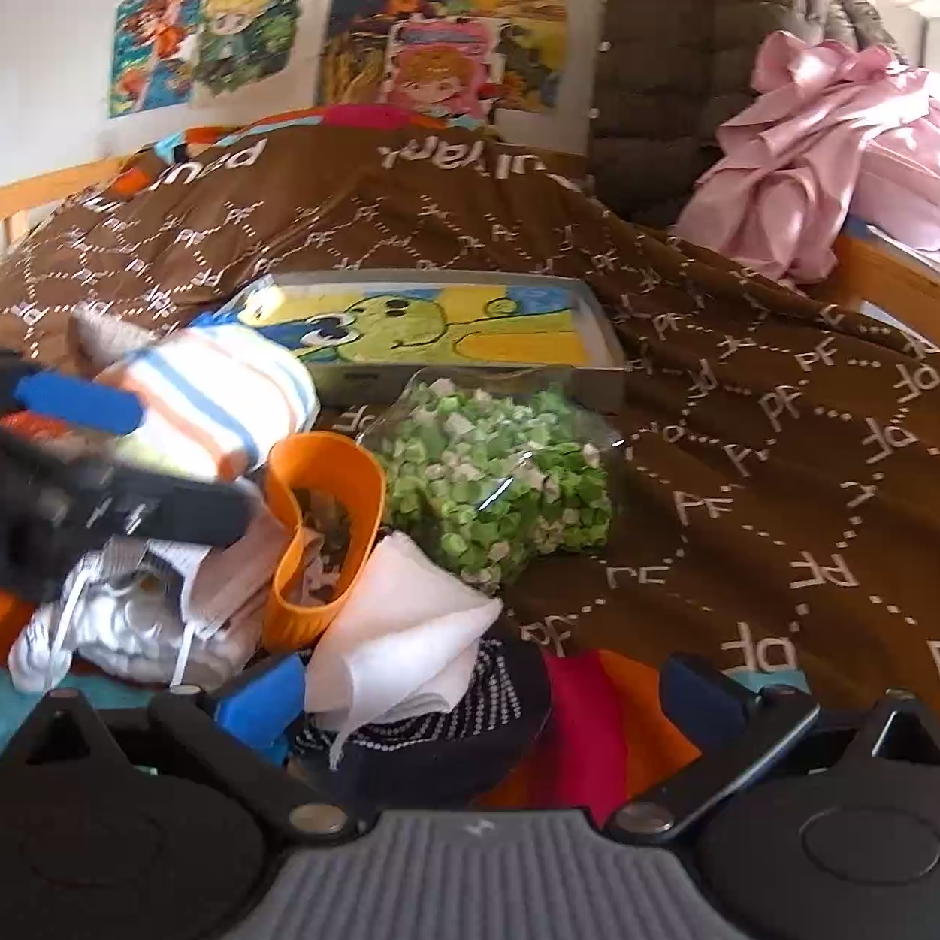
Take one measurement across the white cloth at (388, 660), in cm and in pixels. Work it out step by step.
True size ≈ 5.4 cm
Endpoints: (330, 625), (457, 701)
Size in the image = √((457 − 330)² + (701 − 625)²) = 148 px
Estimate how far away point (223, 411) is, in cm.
25.5
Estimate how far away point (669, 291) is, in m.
0.49
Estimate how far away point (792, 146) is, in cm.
42.0
